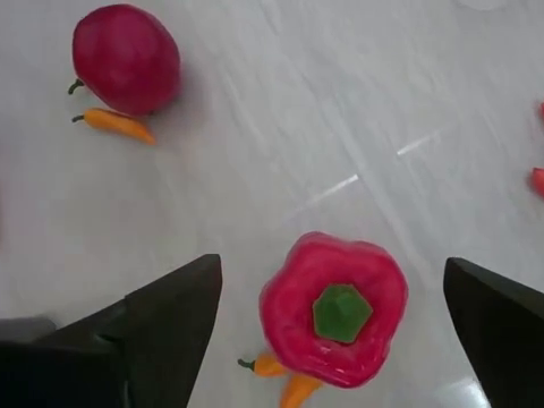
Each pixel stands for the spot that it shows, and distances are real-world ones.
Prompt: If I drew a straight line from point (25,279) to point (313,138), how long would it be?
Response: Just about 0.234 metres.

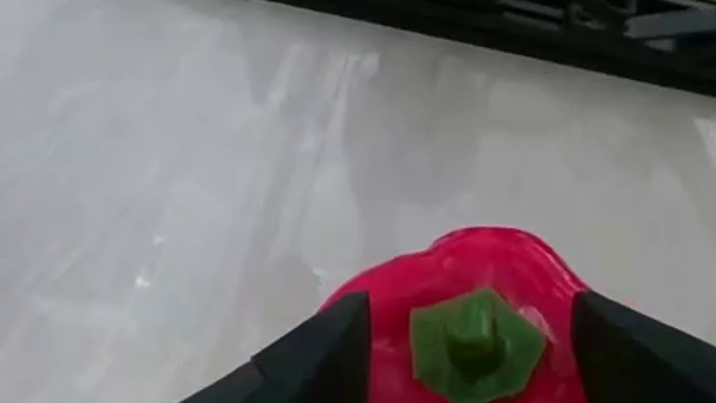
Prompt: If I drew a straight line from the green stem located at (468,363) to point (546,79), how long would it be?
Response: Just about 0.187 metres.

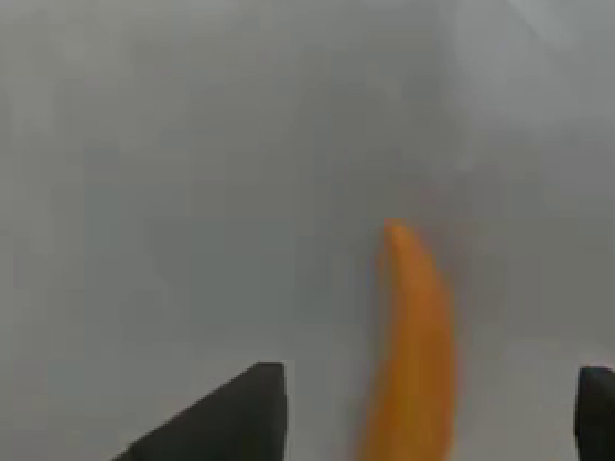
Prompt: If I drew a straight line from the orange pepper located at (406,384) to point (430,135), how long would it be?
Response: Just about 0.043 metres.

